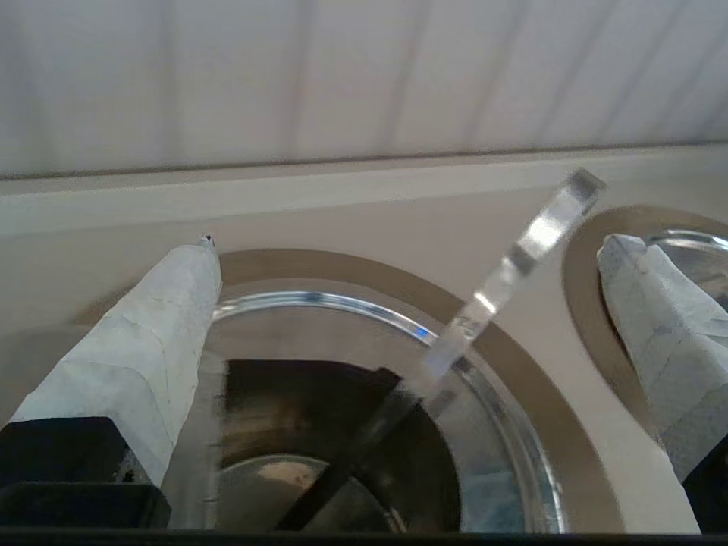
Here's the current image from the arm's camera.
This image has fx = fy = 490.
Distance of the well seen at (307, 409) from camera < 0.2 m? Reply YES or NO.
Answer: NO
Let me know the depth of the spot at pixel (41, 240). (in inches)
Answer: about 12.0 in
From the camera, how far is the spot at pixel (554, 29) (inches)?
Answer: about 14.5 in
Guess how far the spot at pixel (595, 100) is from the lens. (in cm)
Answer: about 43.4 cm
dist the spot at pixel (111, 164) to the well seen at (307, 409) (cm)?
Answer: about 20.7 cm
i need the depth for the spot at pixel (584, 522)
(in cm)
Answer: about 25.0 cm
